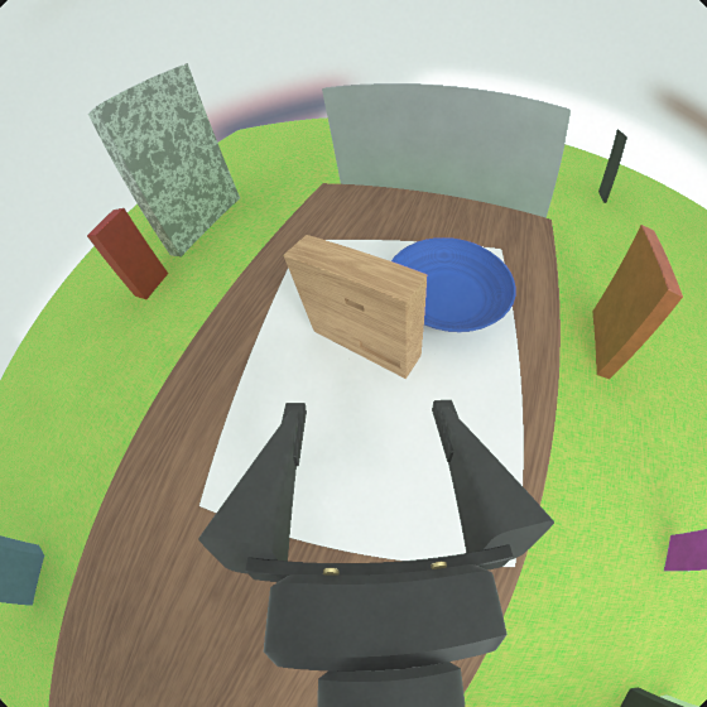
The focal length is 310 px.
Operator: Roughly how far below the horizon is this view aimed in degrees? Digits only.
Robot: 57
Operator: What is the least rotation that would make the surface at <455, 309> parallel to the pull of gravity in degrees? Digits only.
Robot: 90
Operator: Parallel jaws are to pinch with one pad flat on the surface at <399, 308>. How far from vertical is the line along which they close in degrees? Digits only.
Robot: 90
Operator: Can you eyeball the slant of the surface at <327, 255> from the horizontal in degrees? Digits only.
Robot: 0
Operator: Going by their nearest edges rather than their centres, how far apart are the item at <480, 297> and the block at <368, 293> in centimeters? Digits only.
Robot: 1.9
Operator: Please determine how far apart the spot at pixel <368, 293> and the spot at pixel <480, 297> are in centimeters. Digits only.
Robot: 21.4
